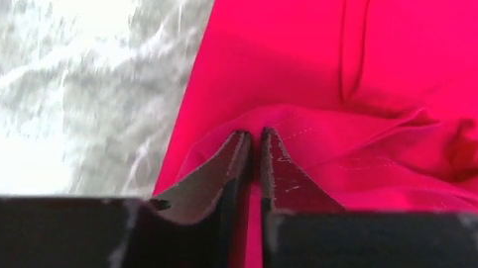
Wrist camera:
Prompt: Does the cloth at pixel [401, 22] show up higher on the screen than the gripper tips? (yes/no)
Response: Yes.

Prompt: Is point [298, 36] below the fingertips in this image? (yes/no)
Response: No.

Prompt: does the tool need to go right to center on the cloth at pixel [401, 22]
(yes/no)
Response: Yes.

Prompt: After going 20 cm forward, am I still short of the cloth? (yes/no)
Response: No.

